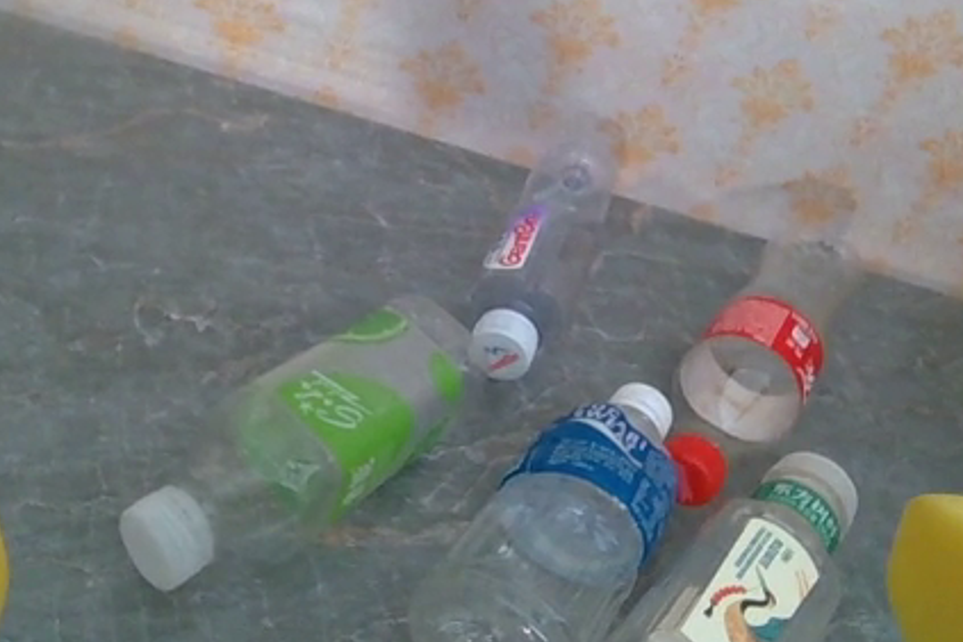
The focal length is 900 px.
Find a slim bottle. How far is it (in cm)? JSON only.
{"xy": [306, 438], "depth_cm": 33.0}
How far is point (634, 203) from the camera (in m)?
0.628
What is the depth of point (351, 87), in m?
0.617
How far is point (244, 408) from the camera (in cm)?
33.5
